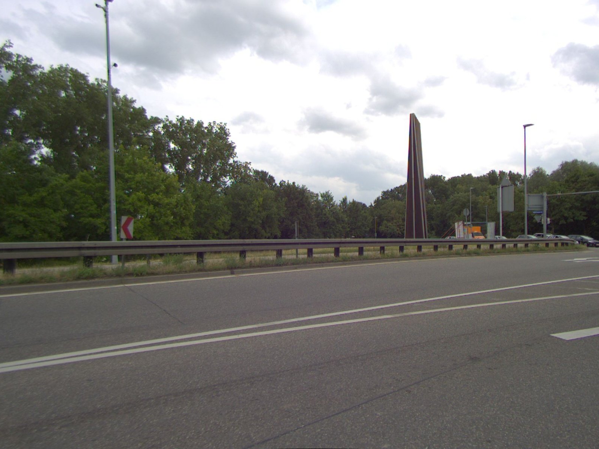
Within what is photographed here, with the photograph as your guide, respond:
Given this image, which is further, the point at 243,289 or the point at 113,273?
the point at 113,273

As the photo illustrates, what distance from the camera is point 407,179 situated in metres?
35.5

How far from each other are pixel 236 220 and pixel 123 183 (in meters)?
21.9

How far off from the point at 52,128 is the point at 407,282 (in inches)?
2840

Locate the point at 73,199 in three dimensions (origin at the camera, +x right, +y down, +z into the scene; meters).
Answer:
(-27.61, -2.89, 46.77)

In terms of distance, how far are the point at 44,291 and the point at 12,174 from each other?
41760 millimetres

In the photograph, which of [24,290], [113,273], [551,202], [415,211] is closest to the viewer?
[24,290]

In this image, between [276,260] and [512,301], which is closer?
[512,301]

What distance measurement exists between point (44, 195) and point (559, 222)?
7553 cm

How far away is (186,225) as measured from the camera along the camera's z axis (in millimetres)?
57964

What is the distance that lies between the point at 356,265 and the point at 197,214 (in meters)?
51.5

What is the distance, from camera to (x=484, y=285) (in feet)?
28.4

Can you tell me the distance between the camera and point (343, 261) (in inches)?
497

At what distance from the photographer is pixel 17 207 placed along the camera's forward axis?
35032 mm

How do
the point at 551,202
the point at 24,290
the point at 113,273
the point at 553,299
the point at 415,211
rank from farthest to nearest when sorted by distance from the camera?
the point at 551,202 > the point at 415,211 > the point at 113,273 > the point at 553,299 > the point at 24,290

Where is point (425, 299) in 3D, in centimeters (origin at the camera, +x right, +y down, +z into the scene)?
(237, 136, 682)

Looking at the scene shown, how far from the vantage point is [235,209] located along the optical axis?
6738cm

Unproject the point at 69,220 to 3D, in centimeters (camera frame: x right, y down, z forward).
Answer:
(-2803, -41, 4659)

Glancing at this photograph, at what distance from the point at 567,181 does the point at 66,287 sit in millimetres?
91110

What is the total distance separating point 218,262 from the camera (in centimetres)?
985

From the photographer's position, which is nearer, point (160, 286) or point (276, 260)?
point (160, 286)

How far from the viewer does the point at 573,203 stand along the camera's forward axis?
2481 inches

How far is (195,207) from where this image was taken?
2362 inches
